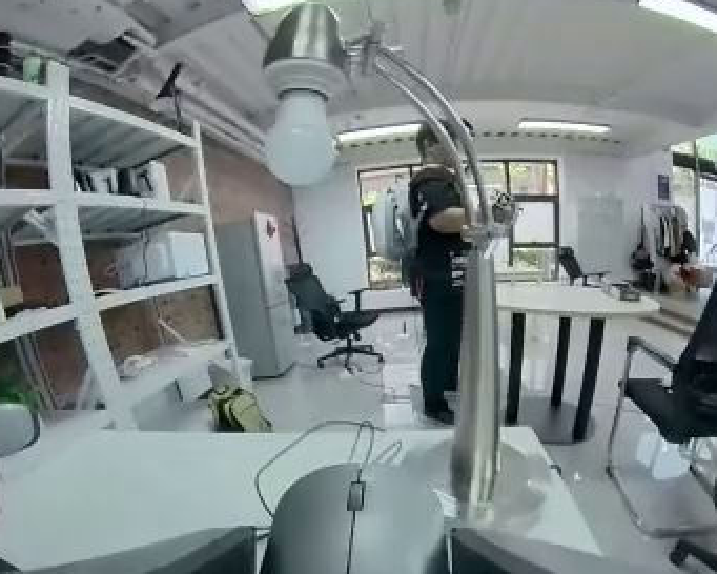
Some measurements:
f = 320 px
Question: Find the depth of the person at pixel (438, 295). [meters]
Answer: about 1.565 m

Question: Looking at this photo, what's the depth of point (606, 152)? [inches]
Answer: about 179.8 in

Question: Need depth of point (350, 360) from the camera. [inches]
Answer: about 117.2 in

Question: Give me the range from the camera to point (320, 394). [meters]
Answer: about 2.297 m

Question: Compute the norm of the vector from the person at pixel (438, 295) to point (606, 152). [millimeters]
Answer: about 5338 mm

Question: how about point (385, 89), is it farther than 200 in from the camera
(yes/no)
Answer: no

